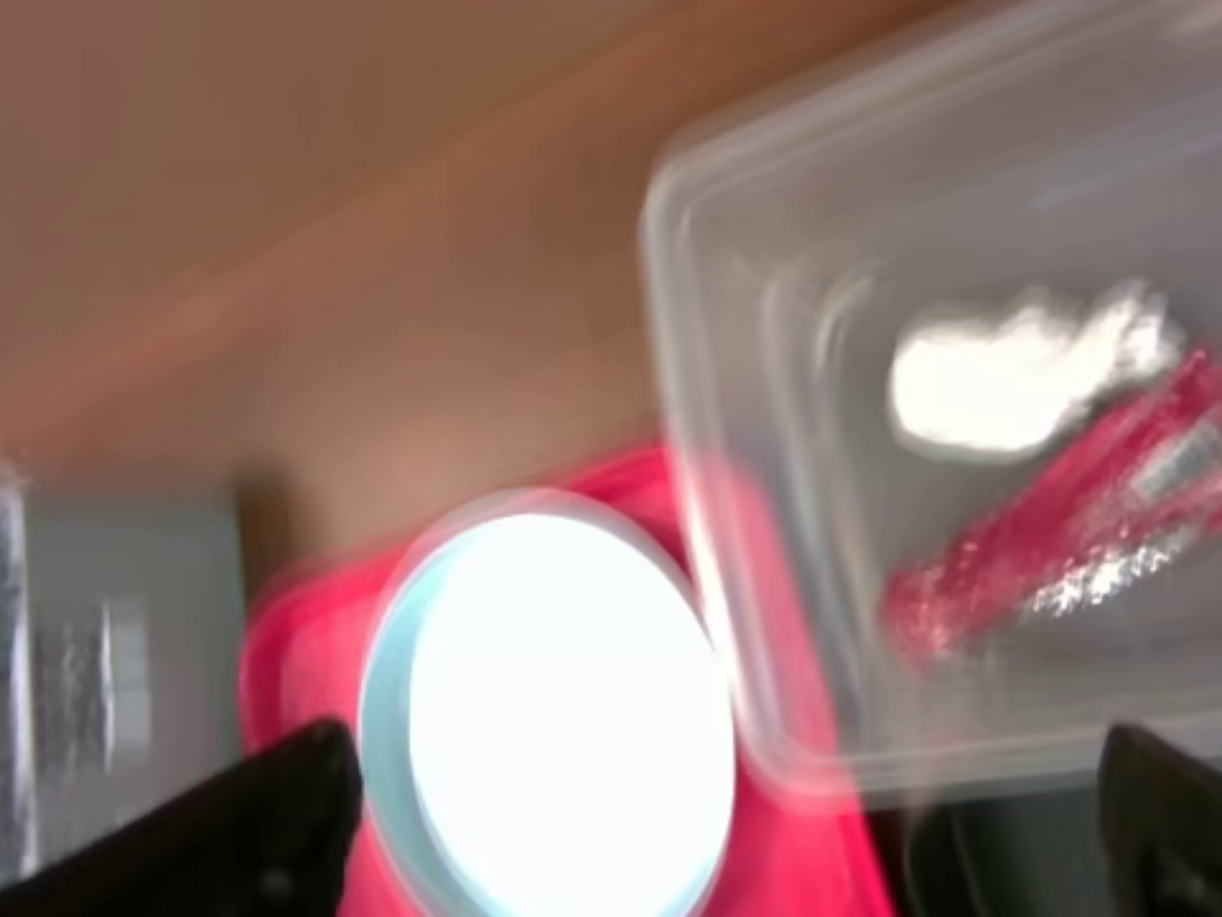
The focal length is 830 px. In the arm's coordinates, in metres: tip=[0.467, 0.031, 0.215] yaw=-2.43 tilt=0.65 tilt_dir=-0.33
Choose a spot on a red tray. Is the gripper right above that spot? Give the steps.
Red tray: at (798, 864)
Going straight down, the gripper lands at: (946, 626)
Offset right in the image ≈ -0.058 m
Offset up in the image ≈ -0.091 m
Image right, in the arm's axes = (cos(yaw), sin(yaw)) = (cos(-2.43), sin(-2.43)) = (-0.757, -0.653)
Image up, in the arm's axes = (-sin(yaw), cos(yaw)) = (0.653, -0.757)
Move = offset right * image right + offset up * image up = -0.058 * (-0.757, -0.653) + (-0.091) * (0.653, -0.757) = (-0.016, 0.107) m
Target = tip + move = (0.467, 0.031) + (-0.016, 0.107) = (0.451, 0.138) m
Length of the move = sqrt((-0.016)^2 + 0.107^2) = 0.108 m
Lined up (within 0.02 m)? 0.108 >= 0.02, so no
